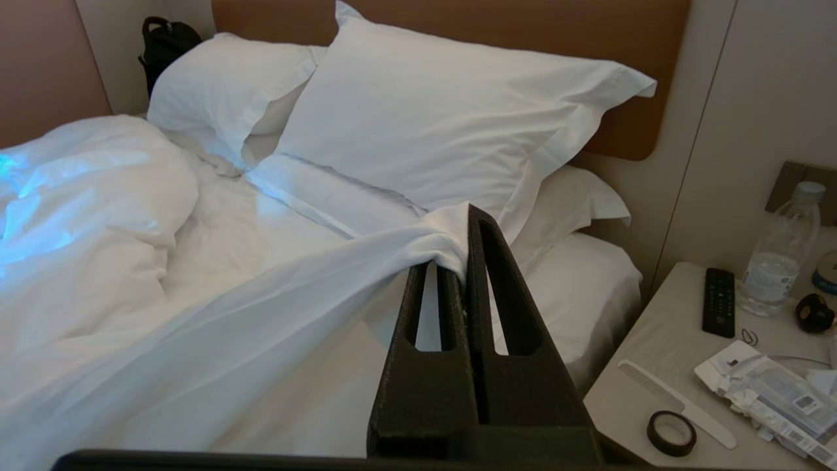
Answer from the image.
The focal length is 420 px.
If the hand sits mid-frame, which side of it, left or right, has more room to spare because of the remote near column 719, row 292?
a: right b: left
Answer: b
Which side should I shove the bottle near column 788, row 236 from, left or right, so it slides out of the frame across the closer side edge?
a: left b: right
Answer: a
